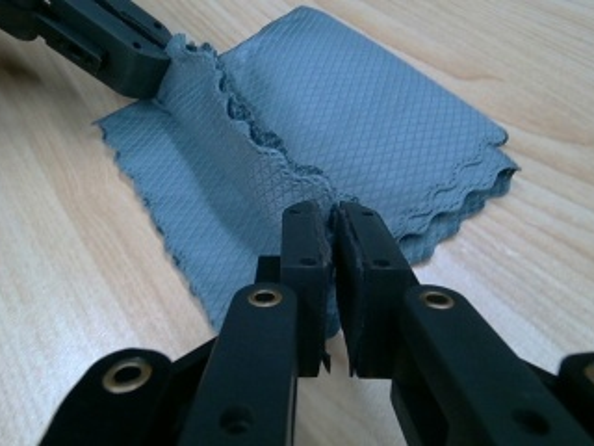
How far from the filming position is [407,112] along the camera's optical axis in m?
0.15

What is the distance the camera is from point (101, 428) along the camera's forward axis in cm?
4.7

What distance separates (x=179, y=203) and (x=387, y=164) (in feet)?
0.24

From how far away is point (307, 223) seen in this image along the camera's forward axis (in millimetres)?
90

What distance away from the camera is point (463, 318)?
6.2cm

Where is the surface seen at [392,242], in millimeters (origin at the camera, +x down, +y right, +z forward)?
(4, 19, 81)

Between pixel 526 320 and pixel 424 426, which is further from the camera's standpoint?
pixel 526 320

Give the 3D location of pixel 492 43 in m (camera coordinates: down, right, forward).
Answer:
(-0.084, 0.092, 0.189)

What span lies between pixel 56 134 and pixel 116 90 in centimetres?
3.8

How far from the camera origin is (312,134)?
0.15 m

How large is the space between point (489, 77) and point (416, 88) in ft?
0.13

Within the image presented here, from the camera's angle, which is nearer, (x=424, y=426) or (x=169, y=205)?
(x=424, y=426)

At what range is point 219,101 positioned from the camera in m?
0.13

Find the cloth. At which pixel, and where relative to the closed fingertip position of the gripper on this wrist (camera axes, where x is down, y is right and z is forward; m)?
(366, 112), offset (-0.048, 0.018, 0.040)

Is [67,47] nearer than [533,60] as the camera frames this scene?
Yes

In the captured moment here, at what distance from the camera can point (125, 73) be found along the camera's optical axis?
0.15m

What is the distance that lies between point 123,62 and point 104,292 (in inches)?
3.19

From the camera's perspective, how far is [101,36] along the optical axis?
138 mm
